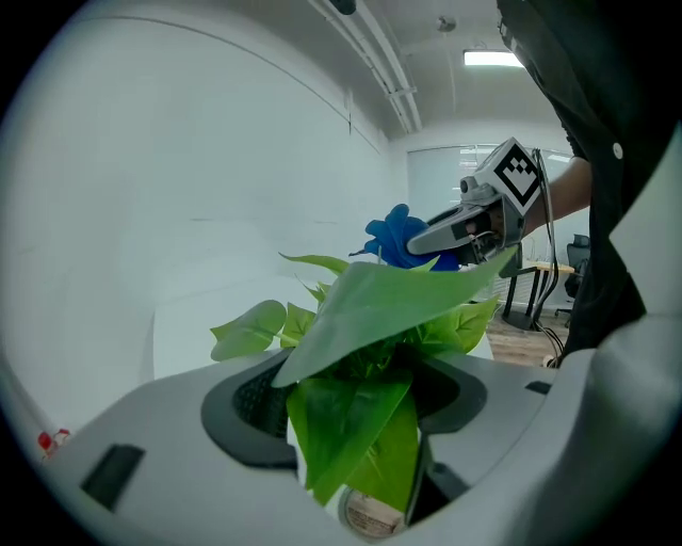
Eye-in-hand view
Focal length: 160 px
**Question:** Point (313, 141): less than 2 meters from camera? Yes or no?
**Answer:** Yes

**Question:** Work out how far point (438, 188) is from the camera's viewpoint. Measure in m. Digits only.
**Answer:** 2.13

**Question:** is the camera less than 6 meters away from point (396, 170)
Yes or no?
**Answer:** Yes

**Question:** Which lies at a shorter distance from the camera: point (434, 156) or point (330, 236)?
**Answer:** point (330, 236)

